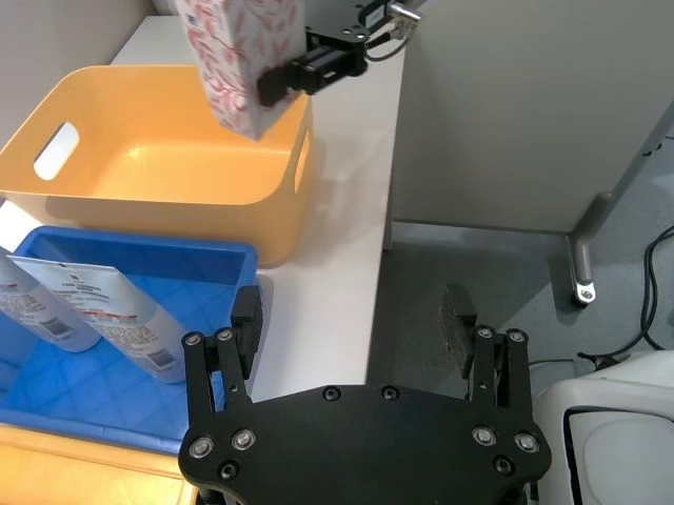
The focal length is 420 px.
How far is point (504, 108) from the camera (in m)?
0.941
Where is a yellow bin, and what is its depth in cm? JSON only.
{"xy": [159, 178], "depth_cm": 49.7}
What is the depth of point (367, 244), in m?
0.483
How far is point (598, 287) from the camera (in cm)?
130.2
